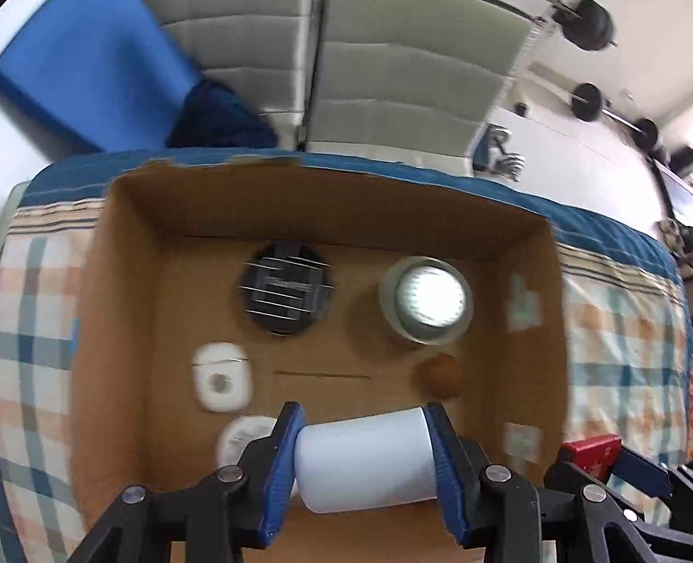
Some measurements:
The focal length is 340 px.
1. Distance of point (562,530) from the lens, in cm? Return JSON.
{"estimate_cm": 5.0}
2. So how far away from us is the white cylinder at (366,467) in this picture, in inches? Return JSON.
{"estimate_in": 3.4}
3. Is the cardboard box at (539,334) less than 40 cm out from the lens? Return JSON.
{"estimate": true}
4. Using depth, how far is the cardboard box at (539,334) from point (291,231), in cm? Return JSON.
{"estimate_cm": 22.6}
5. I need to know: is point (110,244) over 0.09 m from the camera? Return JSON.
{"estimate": true}
